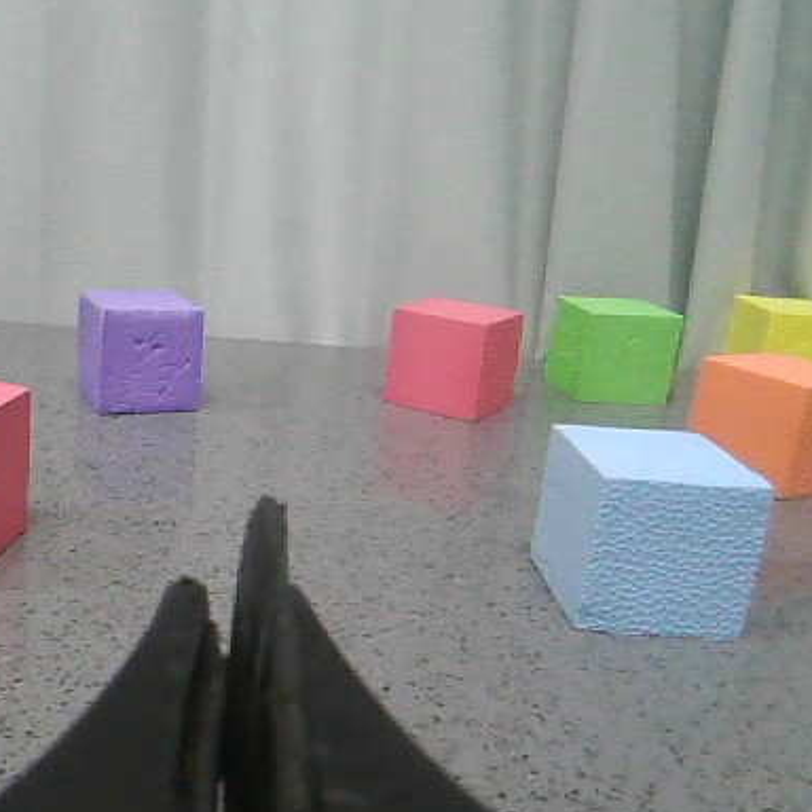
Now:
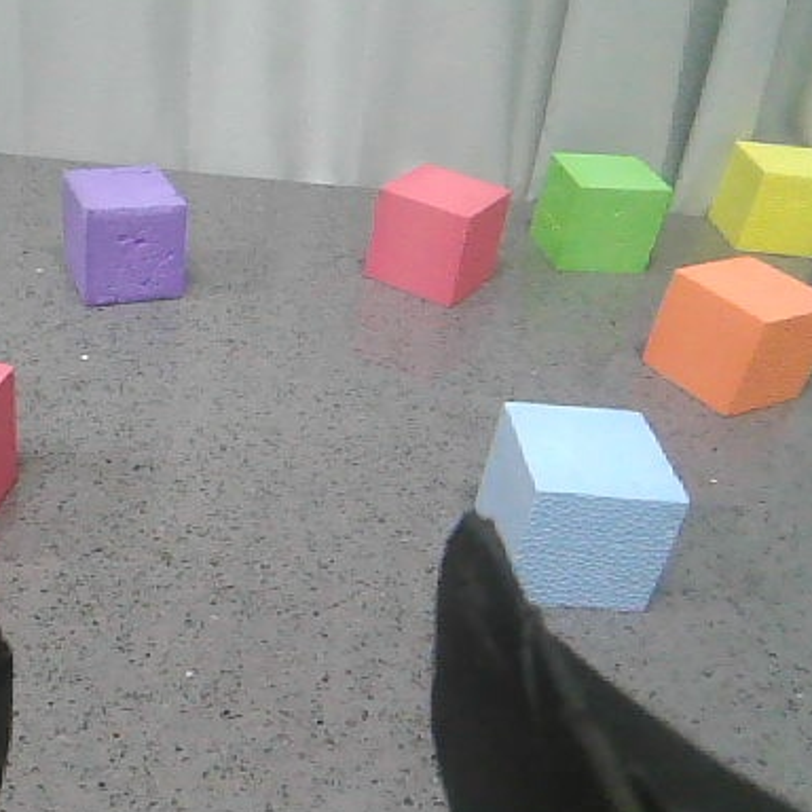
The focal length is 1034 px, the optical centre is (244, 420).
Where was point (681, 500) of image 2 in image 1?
[765, 489]
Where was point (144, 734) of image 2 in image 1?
hidden
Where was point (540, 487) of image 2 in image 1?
[608, 475]
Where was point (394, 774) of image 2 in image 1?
[480, 771]
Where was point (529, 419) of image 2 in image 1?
[584, 435]
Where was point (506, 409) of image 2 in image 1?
[556, 430]
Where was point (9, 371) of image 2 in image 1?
[26, 389]
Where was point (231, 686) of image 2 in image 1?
hidden
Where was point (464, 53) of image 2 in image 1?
[463, 217]
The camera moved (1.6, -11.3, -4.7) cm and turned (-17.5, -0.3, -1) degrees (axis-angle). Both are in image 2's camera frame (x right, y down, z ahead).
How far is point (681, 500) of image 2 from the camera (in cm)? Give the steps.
Same point in image 1: (765, 489)
Lens distortion: small
Corrected for the turn = (765, 489) rotated by (17.5, 0.3, 1) degrees = (787, 178)
Disparity in y = 178 - 500 = -322 px
Pixels from centre = 178 - 420 = -242 px
Depth = (focal length * move down - pixels from centre * move ahead) / disparity = (1034 * (-11.3) - (-242) * (-4.7)) / (-322) = (-11684.2 - 1137.4) / (-322) = -12821.6 / (-322) = 39.8 cm
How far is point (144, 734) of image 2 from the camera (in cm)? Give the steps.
Same point in image 1: hidden, so can't triangulate
Estimated depth ≈ 35.7 cm
